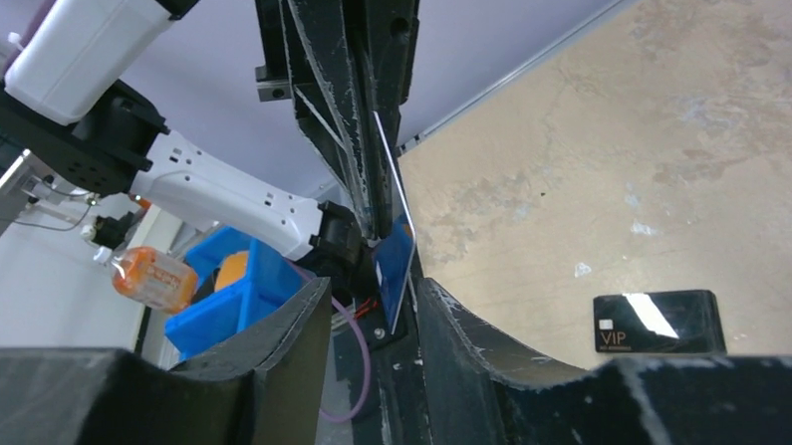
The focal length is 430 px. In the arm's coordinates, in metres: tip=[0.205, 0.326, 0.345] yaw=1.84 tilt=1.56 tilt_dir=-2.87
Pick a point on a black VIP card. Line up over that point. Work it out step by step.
Black VIP card: pixel (656, 323)
Where the gripper would land: below the image
Gap right in the image: about 0.069 m
Gap up in the image: about 0.099 m
Image right, in the arm's axes = (cos(yaw), sin(yaw)) = (cos(1.84), sin(1.84)) = (-0.266, 0.964)
Image up, in the arm's axes = (-sin(yaw), cos(yaw)) = (-0.964, -0.266)
Move = gap right * image right + gap up * image up = 0.069 * (-0.266, 0.964) + 0.099 * (-0.964, -0.266) = (-0.114, 0.040) m
Target = tip + move = (0.205, 0.326) + (-0.114, 0.040) = (0.091, 0.366) m
Distance to move = sqrt((-0.114)^2 + 0.040^2) = 0.121 m
Lined up before the move (within 0.02 m)? 0.121 >= 0.02, so no
